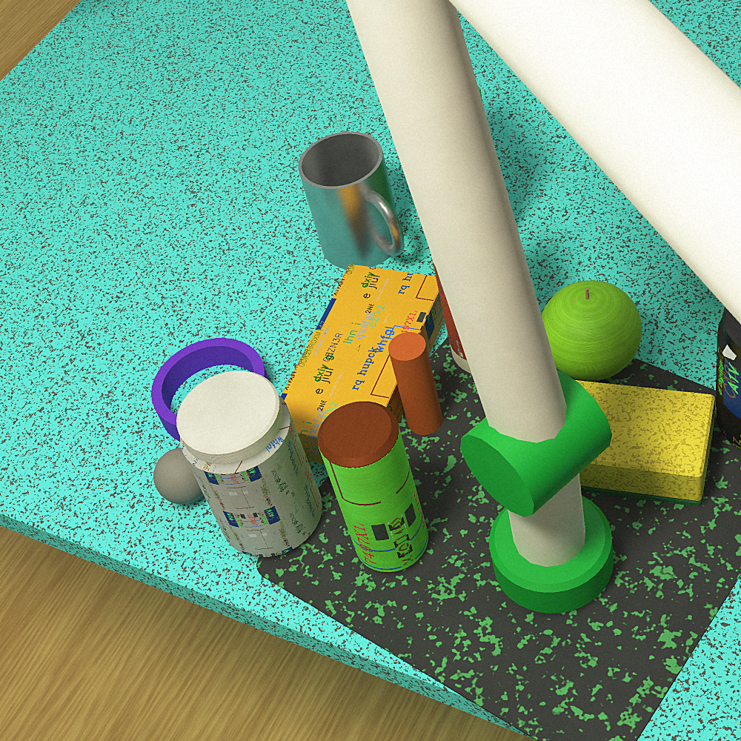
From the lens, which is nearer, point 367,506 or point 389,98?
point 389,98

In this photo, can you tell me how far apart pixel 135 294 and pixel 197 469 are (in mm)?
328

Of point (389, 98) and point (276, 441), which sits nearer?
point (389, 98)

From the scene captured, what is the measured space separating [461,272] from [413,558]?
0.292 m

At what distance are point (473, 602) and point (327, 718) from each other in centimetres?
90.4

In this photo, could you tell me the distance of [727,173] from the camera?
1.207 feet

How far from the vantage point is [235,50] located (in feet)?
4.455

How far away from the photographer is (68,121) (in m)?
1.331

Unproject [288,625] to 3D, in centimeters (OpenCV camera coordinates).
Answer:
(-5.7, 17.8, 89.1)

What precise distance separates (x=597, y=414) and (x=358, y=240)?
1.242 ft

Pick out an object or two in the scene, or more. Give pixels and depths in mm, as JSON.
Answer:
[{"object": "mug", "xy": [353, 207], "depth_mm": 1054}, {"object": "can", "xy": [373, 485], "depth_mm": 818}]

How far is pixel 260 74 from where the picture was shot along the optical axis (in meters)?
1.322

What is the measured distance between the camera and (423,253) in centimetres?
110.6

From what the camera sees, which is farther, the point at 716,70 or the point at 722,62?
the point at 722,62

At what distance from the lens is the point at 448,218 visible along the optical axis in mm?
641

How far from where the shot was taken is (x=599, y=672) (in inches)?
32.38

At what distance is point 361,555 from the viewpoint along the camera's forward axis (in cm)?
89.3

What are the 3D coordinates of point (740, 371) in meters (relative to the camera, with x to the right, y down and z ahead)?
(0.244, 0.001, 0.844)
